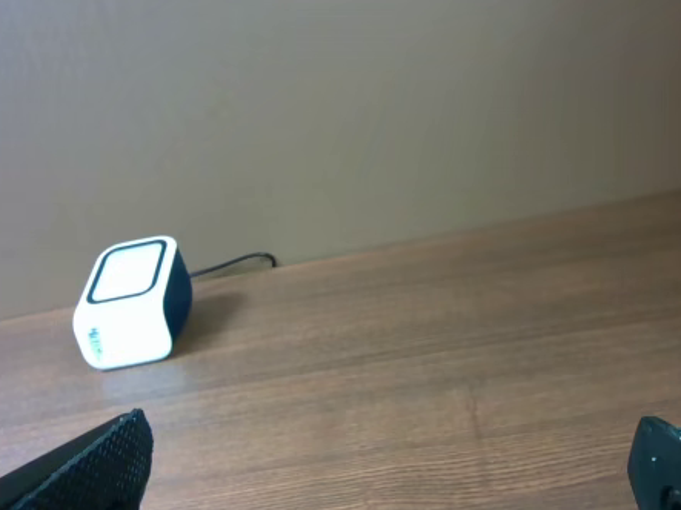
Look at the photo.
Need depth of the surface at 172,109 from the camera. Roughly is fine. The surface at 172,109 is at a depth of 23 inches.
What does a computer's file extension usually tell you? It usually indicates what type of file it is and which programs can open it.
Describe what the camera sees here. A small white and dark blue device with rounded corners sits on a brown wood-grain surface, with a dark cable behind it running toward a plain wall. Dark, textured gripper fingers show at the bottom left and bottom right corners. The rest of the surface is empty.
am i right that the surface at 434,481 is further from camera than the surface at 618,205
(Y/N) N
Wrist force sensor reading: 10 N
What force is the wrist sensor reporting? 10 N
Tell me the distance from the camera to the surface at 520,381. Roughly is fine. The picture puts the surface at 520,381 at a depth of 14 inches.
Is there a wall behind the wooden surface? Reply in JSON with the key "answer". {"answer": "yes"}
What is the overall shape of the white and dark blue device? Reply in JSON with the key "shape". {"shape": "rounded cube"}
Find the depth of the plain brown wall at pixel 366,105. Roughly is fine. Along the camera's viewing axis, the plain brown wall at pixel 366,105 is 23 inches out.
